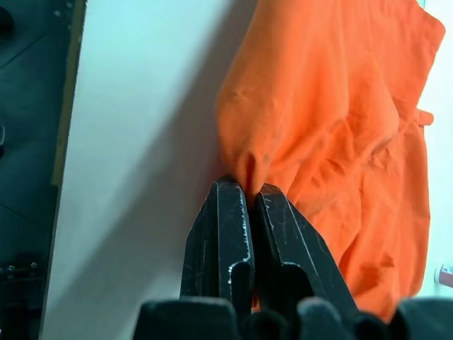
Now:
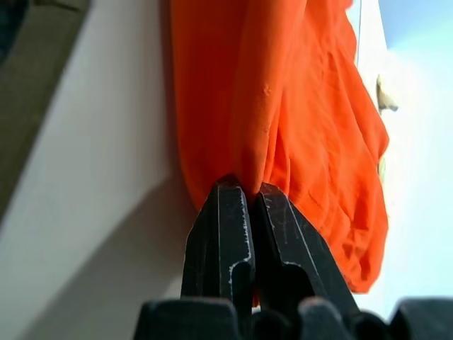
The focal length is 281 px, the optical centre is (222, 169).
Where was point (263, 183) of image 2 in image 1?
on the gripper
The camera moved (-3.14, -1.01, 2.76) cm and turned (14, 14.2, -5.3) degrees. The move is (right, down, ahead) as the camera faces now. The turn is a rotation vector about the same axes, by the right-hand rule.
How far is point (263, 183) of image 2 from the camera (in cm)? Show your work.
Match in image 1: it moves with the camera, so can't triangulate
Estimated depth ≈ 7.9 cm
